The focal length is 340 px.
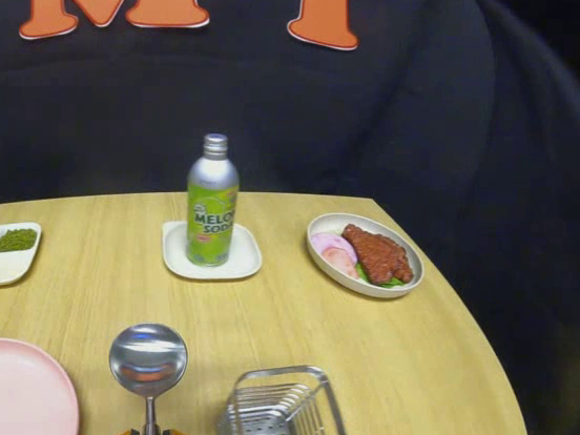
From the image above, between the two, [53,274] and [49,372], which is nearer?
[49,372]

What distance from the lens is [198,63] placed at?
0.578 meters

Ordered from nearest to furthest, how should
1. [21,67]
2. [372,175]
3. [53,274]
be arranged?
[53,274], [21,67], [372,175]

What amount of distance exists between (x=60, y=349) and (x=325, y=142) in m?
0.667

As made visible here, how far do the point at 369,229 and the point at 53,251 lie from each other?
20.11 inches

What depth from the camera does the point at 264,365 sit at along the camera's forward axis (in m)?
0.321

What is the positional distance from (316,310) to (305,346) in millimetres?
67

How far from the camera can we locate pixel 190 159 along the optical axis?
676 mm

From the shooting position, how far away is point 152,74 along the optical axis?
56.3 cm

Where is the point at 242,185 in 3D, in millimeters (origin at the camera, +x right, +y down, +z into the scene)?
(-99, -79, 743)

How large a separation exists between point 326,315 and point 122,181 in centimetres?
51.1

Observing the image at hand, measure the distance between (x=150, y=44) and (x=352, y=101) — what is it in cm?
41.3

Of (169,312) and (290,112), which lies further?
(290,112)

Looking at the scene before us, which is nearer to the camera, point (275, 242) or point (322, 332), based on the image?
point (322, 332)

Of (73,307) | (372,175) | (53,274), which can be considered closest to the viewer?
(73,307)

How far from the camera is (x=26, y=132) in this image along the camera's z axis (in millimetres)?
533

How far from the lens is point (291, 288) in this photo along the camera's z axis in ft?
1.463

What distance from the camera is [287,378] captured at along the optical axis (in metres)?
0.311

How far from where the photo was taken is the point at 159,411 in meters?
0.241

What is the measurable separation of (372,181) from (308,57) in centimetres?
36.1

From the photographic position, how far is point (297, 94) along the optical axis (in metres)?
0.667

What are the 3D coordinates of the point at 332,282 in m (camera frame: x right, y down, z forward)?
(0.062, 0.098, 0.476)

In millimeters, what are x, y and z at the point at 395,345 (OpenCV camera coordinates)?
(144, 164, 392)
